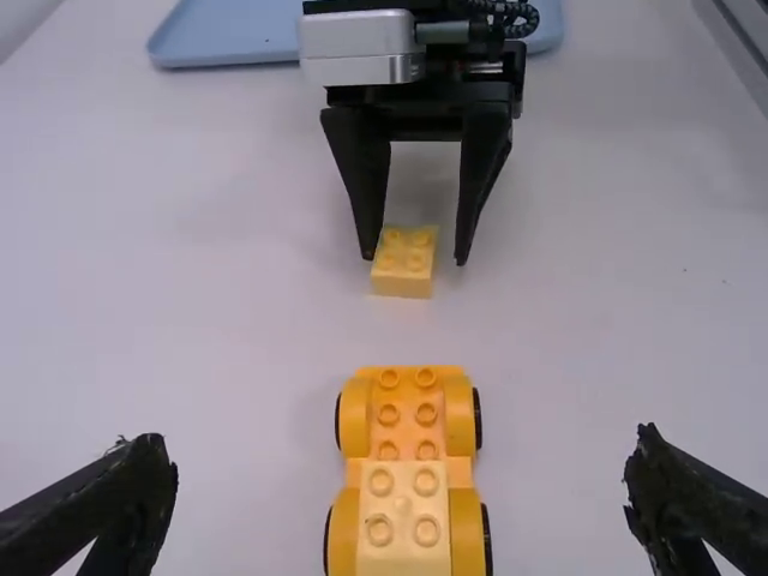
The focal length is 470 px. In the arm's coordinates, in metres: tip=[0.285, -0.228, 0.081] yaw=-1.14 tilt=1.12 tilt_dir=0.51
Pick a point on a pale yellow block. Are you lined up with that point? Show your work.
Pale yellow block: pixel (408, 543)
Spot straight below the gripper: (435, 537)
Error right in the picture ≈ -0.009 m
Error up in the picture ≈ -0.001 m
Picture right, in the arm's axes = (cos(yaw), sin(yaw)) = (cos(-1.14), sin(-1.14)) = (0.418, -0.909)
Picture up, in the arm's axes = (-sin(yaw), cos(yaw)) = (0.909, 0.418)
Move = error right * picture right + error up * picture up = -0.009 * (0.418, -0.909) + (-0.001) * (0.909, 0.418) = (-0.005, 0.008) m
Target = tip + move = (0.285, -0.228) + (-0.005, 0.008) = (0.280, -0.220) m
Distance to move = sqrt((-0.005)^2 + 0.008^2) = 0.009 m
Lined up (within 0.02 m)? 0.009 < 0.02, so yes
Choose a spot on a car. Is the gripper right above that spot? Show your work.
Car: pixel (406, 480)
Spot straight below the gripper: (435, 537)
Error right in the picture ≈ -0.010 m
Error up in the picture ≈ 0.020 m
Picture right, in the arm's axes = (cos(yaw), sin(yaw)) = (cos(-1.14), sin(-1.14)) = (0.418, -0.909)
Picture up, in the arm's axes = (-sin(yaw), cos(yaw)) = (0.909, 0.418)
Move = error right * picture right + error up * picture up = -0.010 * (0.418, -0.909) + 0.020 * (0.909, 0.418) = (0.014, 0.017) m
Target = tip + move = (0.285, -0.228) + (0.014, 0.017) = (0.299, -0.211) m
Distance to move = sqrt(0.014^2 + 0.017^2) = 0.022 m
Lined up (within 0.02 m)? 0.022 >= 0.02, so no
